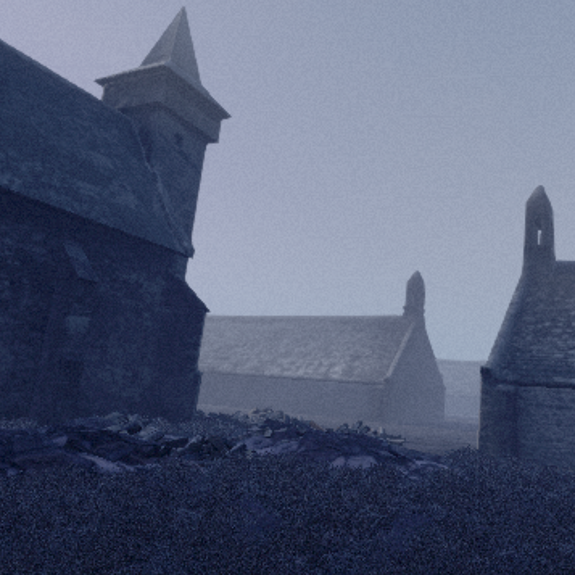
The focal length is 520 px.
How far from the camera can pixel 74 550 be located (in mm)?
4847

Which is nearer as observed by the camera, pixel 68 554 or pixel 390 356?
pixel 68 554

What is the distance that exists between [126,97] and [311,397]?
1002 inches

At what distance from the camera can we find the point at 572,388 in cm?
1678

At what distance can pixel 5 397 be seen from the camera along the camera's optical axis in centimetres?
1662

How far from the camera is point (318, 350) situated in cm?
4481

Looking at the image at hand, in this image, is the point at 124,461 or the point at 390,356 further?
the point at 390,356

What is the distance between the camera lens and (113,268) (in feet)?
64.4

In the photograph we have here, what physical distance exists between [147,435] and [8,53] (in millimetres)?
15309

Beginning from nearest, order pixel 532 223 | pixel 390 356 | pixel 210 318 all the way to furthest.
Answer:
pixel 532 223 → pixel 390 356 → pixel 210 318

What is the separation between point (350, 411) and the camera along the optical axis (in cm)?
3909

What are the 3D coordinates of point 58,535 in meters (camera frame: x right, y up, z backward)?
(-2.22, -2.49, -5.58)

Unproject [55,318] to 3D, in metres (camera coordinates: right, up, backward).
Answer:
(-6.99, -0.99, -17.49)

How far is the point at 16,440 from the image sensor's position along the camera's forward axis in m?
10.9

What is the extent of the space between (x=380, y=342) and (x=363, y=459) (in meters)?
30.5

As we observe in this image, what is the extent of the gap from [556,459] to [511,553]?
13.4 meters

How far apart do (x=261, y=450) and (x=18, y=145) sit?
12466mm

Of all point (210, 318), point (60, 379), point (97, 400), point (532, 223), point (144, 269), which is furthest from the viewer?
point (210, 318)

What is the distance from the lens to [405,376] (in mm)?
40352

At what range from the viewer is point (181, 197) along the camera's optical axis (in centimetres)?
2547

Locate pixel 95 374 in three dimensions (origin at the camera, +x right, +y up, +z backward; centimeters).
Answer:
(-634, -301, -1895)

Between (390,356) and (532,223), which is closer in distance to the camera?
(532,223)

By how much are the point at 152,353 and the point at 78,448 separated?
978 cm
